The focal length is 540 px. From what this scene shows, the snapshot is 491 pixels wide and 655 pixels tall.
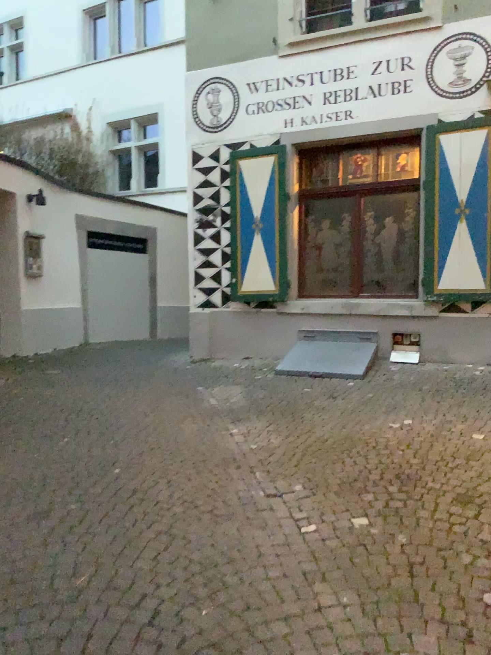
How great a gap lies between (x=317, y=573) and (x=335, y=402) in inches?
106

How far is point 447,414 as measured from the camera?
4.22 meters

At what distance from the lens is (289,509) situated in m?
2.84

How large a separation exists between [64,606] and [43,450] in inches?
69.3

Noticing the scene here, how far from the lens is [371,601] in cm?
206

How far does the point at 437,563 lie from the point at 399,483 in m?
0.80

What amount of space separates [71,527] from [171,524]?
1.51ft

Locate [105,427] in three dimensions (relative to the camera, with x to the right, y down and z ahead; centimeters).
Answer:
(-106, 81, 413)

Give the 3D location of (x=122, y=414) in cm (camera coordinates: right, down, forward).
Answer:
(-101, 78, 452)

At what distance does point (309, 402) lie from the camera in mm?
4953

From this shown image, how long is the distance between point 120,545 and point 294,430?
203 centimetres

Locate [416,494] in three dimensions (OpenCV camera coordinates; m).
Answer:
(0.94, 0.94, 2.94)

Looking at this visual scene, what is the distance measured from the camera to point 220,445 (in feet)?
12.7

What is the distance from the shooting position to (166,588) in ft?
6.84

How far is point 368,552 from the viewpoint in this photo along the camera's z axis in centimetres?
240

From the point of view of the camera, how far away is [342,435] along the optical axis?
13.0 feet

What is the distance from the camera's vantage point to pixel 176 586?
2.11 meters
